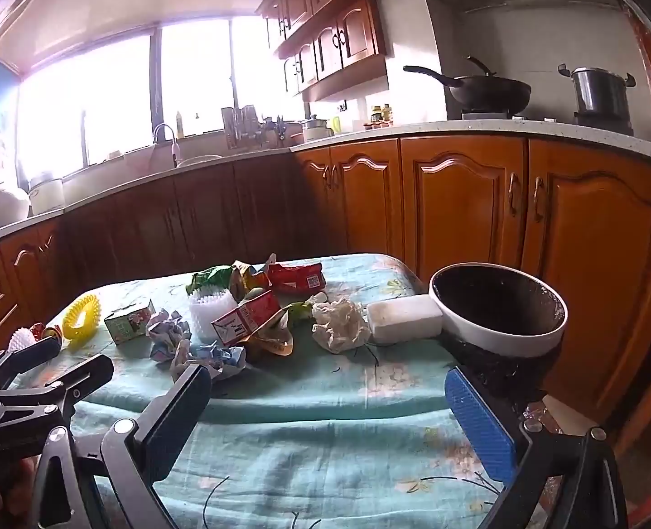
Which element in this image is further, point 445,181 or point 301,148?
point 301,148

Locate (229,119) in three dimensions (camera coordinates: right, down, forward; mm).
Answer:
(-651, -1004, 1650)

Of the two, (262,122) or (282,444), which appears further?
(262,122)

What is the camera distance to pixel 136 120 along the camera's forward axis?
1551 millimetres

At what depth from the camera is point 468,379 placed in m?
0.09

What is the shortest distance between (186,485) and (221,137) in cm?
198.9

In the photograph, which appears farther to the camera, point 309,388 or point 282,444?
point 309,388

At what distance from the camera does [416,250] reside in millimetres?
936

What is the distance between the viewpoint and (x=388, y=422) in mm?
188

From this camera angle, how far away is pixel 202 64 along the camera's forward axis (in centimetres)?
169.1

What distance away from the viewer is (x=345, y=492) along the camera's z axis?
0.14 m

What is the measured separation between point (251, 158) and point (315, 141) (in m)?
0.41

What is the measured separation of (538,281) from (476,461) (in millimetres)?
297

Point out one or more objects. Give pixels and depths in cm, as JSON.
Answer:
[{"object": "white block", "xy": [405, 317], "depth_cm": 27.8}, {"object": "white tissue wad", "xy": [339, 324], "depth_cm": 29.0}, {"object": "black liner", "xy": [500, 310], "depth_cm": 37.9}]

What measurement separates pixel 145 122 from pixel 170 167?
1.647ft

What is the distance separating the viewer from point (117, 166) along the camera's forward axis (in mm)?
1458

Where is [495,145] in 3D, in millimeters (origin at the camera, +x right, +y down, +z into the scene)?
(422, -308, 561)

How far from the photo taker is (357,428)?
188 millimetres
